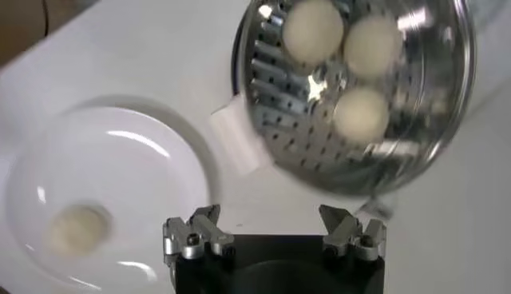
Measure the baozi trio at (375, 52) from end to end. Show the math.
True size ≈ 7.5 cm
Edges: (358, 20), (386, 71)
Size in pixels = √((386 - 358)² + (71 - 20)²) = 58 px
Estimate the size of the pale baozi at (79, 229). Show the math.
True size ≈ 8.2 cm
Edges: (79, 205), (79, 255)
Size in pixels = 255 - 205 = 50 px
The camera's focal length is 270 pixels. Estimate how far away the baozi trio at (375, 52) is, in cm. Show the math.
Depth = focal length · true size / size in pixels = 270 · 7.5 / 58 = 34.9 cm
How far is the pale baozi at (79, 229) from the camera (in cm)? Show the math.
Depth = focal length · true size / size in pixels = 270 · 8.2 / 50 = 44.3 cm
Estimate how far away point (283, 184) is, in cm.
52.3
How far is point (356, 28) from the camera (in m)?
0.34
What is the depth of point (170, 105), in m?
0.46
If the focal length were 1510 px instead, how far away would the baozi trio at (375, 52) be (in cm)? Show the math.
Depth = focal length · true size / size in pixels = 1510 · 7.5 / 58 = 195.3 cm
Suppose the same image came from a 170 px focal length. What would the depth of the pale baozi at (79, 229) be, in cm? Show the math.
Depth = focal length · true size / size in pixels = 170 · 8.2 / 50 = 27.9 cm
